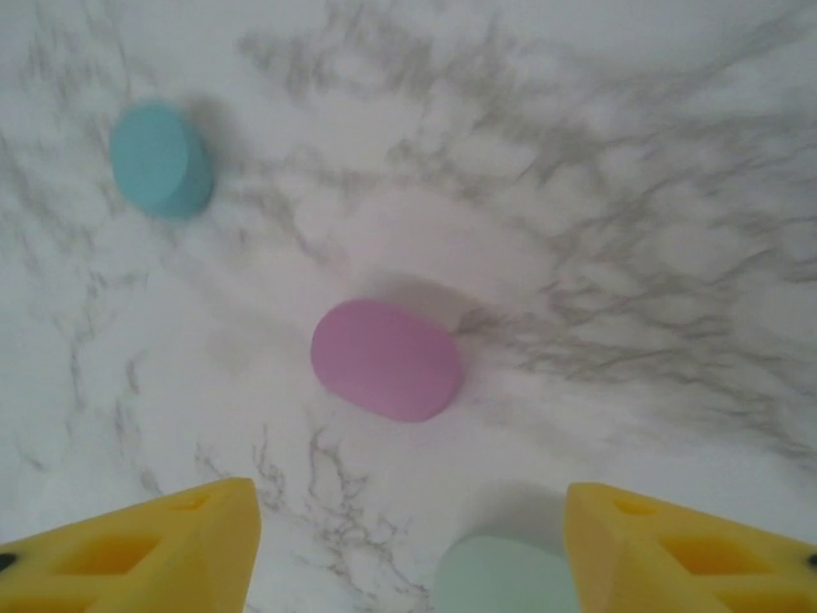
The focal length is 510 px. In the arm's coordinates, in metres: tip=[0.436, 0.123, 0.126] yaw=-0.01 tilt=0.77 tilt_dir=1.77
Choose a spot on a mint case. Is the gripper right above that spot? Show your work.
Mint case: at (511, 576)
Where the gripper would land: (466, 481)
Gap right in the image ~ 0.015 m
Gap up in the image ~ -0.029 m
Image right, in the arm's axes = (cos(yaw), sin(yaw)) = (cos(-0.01), sin(-0.01)) = (1.000, -0.010)
Image up, in the arm's axes = (-sin(yaw), cos(yaw)) = (0.010, 1.000)
Move = gap right * image right + gap up * image up = 0.015 * (1.000, -0.010) + (-0.029) * (0.010, 1.000) = (0.015, -0.029) m
Goal = tip + move = (0.436, 0.123) + (0.015, -0.029) = (0.451, 0.094) m
Length of the move = sqrt(0.015**2 + (-0.029)**2) = 0.033 m
Lined up (within 0.02 m)? 0.033 >= 0.02, so no
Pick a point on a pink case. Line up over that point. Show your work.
Pink case: at (387, 360)
Where the gripper would land: (466, 481)
Gap right in the image ~ -0.026 m
Gap up in the image ~ 0.044 m
Image right, in the arm's axes = (cos(yaw), sin(yaw)) = (cos(-0.01), sin(-0.01)) = (1.000, -0.010)
Image up, in the arm's axes = (-sin(yaw), cos(yaw)) = (0.010, 1.000)
Move = gap right * image right + gap up * image up = -0.026 * (1.000, -0.010) + 0.044 * (0.010, 1.000) = (-0.026, 0.044) m
Goal = tip + move = (0.436, 0.123) + (-0.026, 0.044) = (0.410, 0.167) m
Length of the move = sqrt((-0.026)**2 + 0.044**2) = 0.051 m
Lined up already (within 0.02 m)? 0.051 >= 0.02, so no
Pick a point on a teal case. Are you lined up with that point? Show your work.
Teal case: at (160, 157)
Where the gripper would land: (466, 481)
Gap right in the image ~ -0.136 m
Gap up in the image ~ 0.144 m
Image right, in the arm's axes = (cos(yaw), sin(yaw)) = (cos(-0.01), sin(-0.01)) = (1.000, -0.010)
Image up, in the arm's axes = (-sin(yaw), cos(yaw)) = (0.010, 1.000)
Move = gap right * image right + gap up * image up = -0.136 * (1.000, -0.010) + 0.144 * (0.010, 1.000) = (-0.135, 0.145) m
Goal = tip + move = (0.436, 0.123) + (-0.135, 0.145) = (0.301, 0.268) m
Length of the move = sqrt((-0.135)**2 + 0.145**2) = 0.198 m
Lined up (within 0.02 m)? 0.198 >= 0.02, so no
